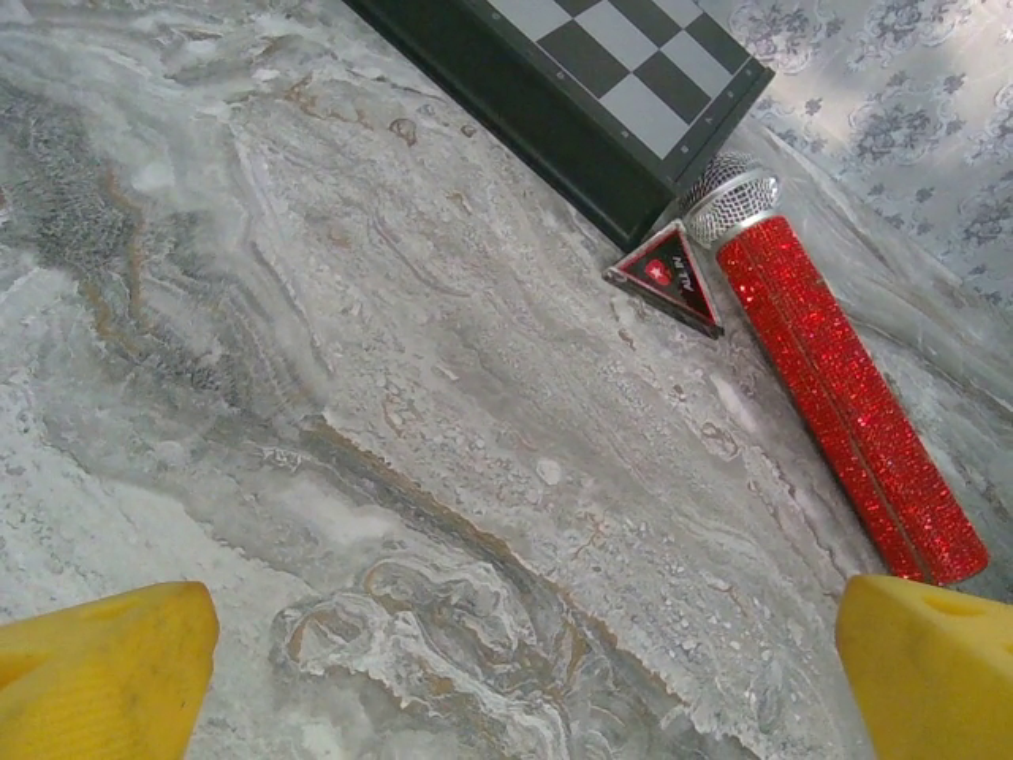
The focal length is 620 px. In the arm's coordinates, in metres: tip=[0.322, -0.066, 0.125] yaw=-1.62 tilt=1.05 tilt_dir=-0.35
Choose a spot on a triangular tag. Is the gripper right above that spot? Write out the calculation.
Triangular tag: at (659, 273)
Where the gripper would land: (346, 673)
Offset right in the image ≈ 0.124 m
Offset up in the image ≈ 0.183 m
Image right, in the arm's axes = (cos(yaw), sin(yaw)) = (cos(-1.62), sin(-1.62)) = (-0.049, -0.999)
Image up, in the arm's axes = (-sin(yaw), cos(yaw)) = (0.999, -0.049)
Move = offset right * image right + offset up * image up = 0.124 * (-0.049, -0.999) + 0.183 * (0.999, -0.049) = (0.177, -0.133) m
Goal = tip + move = (0.322, -0.066) + (0.177, -0.133) = (0.499, -0.199) m
Distance to move = sqrt(0.177^2 + (-0.133)^2) = 0.221 m
Lined up (within 0.02 m)? 0.221 >= 0.02, so no
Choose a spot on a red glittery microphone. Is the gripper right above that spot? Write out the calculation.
Red glittery microphone: at (923, 534)
Where the gripper would land: (346, 673)
Offset right in the image ≈ 0.237 m
Offset up in the image ≈ 0.064 m
Image right, in the arm's axes = (cos(yaw), sin(yaw)) = (cos(-1.62), sin(-1.62)) = (-0.049, -0.999)
Image up, in the arm's axes = (-sin(yaw), cos(yaw)) = (0.999, -0.049)
Move = offset right * image right + offset up * image up = 0.237 * (-0.049, -0.999) + 0.064 * (0.999, -0.049) = (0.052, -0.240) m
Goal = tip + move = (0.322, -0.066) + (0.052, -0.240) = (0.374, -0.306) m
Distance to move = sqrt(0.052^2 + (-0.240)^2) = 0.246 m
Lined up (within 0.02 m)? 0.246 >= 0.02, so no
